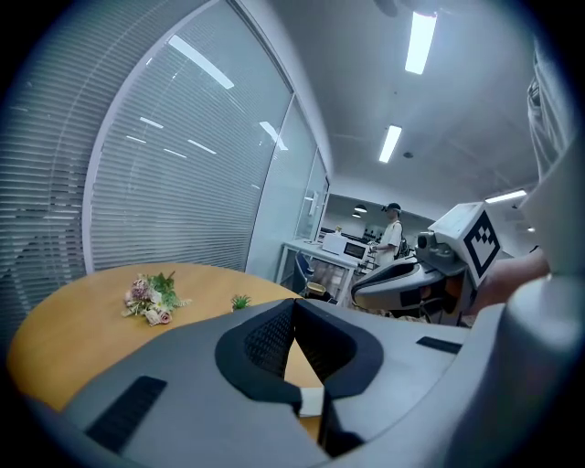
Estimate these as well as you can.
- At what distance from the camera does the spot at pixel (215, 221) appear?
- 0.86m
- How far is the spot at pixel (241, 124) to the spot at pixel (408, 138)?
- 3.93m
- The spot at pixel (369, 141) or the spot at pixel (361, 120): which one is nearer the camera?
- the spot at pixel (361, 120)
